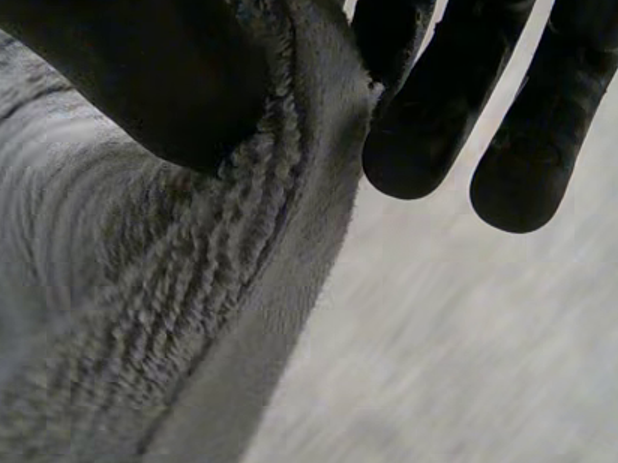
From the camera's point of view, is pixel 452,222 or pixel 503,435 farther away?
Answer:
Pixel 452,222
From the camera's point of view, is pixel 615,436 or pixel 408,241 farther away?
Answer:
Pixel 408,241
Please report the distance between the lens and pixel 582,273. A rough figure will do.
Answer:
0.61 metres
Estimate how far from the lens pixel 339,334 is. A rough figure will do.
Answer:
0.59 metres
Need depth of pixel 521,297 from the camera. A rough figure will do.
Answer:
0.60 metres
